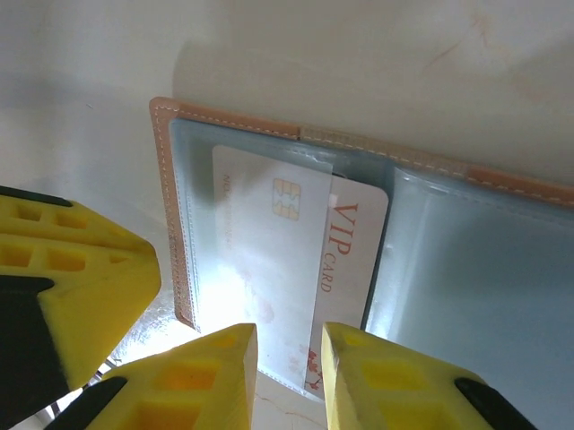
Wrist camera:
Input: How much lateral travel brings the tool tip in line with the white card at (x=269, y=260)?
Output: Left 7 mm.
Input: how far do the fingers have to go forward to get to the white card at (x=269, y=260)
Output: 25 mm.
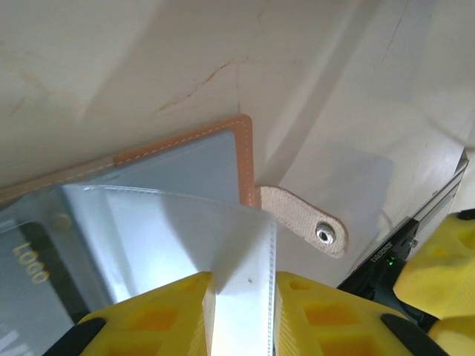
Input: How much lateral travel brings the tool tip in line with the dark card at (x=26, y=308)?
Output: Left 63 mm.
